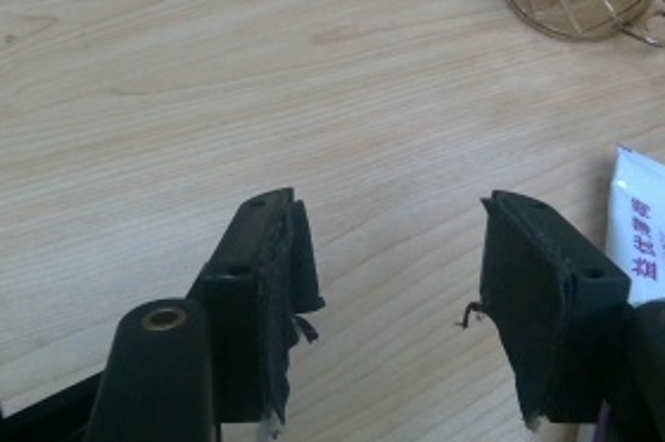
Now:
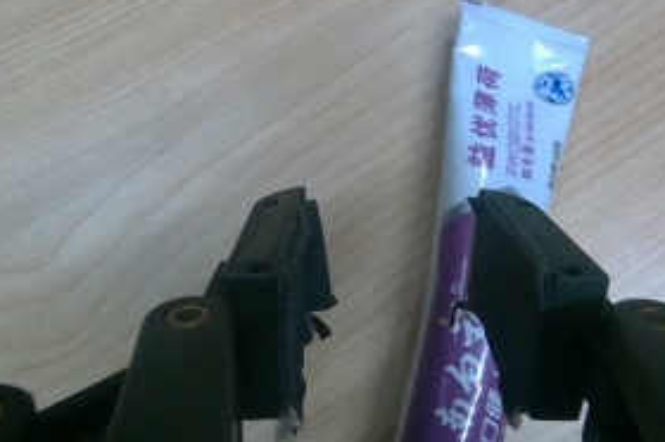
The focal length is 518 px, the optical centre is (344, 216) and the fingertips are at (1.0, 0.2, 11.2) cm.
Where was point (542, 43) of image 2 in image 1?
out of view
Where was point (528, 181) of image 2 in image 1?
out of view
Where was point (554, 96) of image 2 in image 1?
out of view
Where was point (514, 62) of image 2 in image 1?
[660, 200]
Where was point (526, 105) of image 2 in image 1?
out of view
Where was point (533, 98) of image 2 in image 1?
out of view
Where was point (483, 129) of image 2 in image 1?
[644, 247]
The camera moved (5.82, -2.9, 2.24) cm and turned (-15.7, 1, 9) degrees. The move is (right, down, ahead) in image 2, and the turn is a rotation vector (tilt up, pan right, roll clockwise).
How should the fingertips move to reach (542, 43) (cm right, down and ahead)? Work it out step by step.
In image 1: out of view, so can't triangulate
Estimated depth ≈ 17.2 cm
Right of the camera = (x − centre x) × depth ÷ focal length = (542 − 344) × 17.2 ÷ 518 = 6.6 cm
Down from the camera = (y − centre y) × depth ÷ focal length = (43 − 216) × 17.2 ÷ 518 = -5.7 cm
From the fingertips = (right, down, depth) − fingertips = (6.6, -5.7, 17.2) − (1.0, 0.2, 11.2) = (5.6, -5.9, 6.0) cm
Between the fingers? no
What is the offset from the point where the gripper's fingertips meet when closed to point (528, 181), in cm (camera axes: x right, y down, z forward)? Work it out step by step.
In image 1: out of view, so can't triangulate
Estimated depth ≈ 15.3 cm
Right of the camera = (x − centre x) × depth ÷ focal length = (528 − 344) × 15.3 ÷ 518 = 5.4 cm
Down from the camera = (y − centre y) × depth ÷ focal length = (181 − 216) × 15.3 ÷ 518 = -1.0 cm
From the fingertips = (right, down, depth) − fingertips = (5.4, -1.0, 15.3) − (1.0, 0.2, 11.2) = (4.4, -1.2, 4.1) cm
Between the fingers? no
